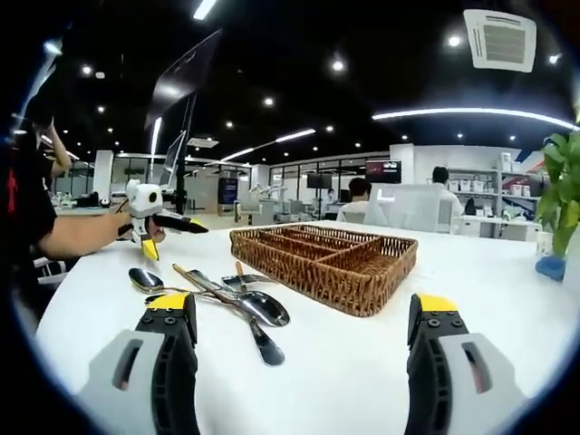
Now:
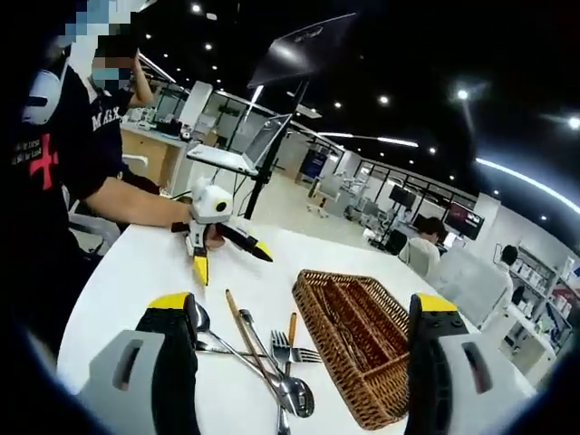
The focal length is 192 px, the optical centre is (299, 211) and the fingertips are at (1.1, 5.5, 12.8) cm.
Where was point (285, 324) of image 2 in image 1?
[232, 271]
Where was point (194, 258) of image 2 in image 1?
[142, 243]
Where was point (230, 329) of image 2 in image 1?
[182, 283]
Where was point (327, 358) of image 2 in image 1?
[279, 275]
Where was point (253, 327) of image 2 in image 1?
[202, 276]
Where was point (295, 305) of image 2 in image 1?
[237, 259]
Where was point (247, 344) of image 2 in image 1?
[201, 287]
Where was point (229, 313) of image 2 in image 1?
[179, 275]
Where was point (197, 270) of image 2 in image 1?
[146, 250]
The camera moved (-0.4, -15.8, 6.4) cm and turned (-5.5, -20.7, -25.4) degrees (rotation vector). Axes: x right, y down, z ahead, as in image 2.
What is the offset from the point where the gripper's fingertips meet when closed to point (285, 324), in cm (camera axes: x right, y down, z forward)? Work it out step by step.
Match in image 1: (232, 271)
Lens distortion: too large to triangulate
Depth: about 29.5 cm
Right of the camera: about -2.6 cm
Down from the camera: about 20.0 cm
From the fingertips = (right, down, depth) - fingertips = (-2.6, 20.0, 29.5) - (1.1, 5.5, 12.8) = (-3.7, 14.5, 16.7) cm
Would closing now pinch that exact spot? no
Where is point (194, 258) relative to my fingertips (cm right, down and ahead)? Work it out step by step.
Match in image 1: (142, 243)
Lens distortion: too large to triangulate
Depth: about 27.7 cm
Right of the camera: about -17.4 cm
Down from the camera: about 7.9 cm
From the fingertips = (right, down, depth) - fingertips = (-17.4, 7.9, 27.7) - (1.1, 5.5, 12.8) = (-18.5, 2.4, 14.9) cm
Would closing now pinch that exact spot? no
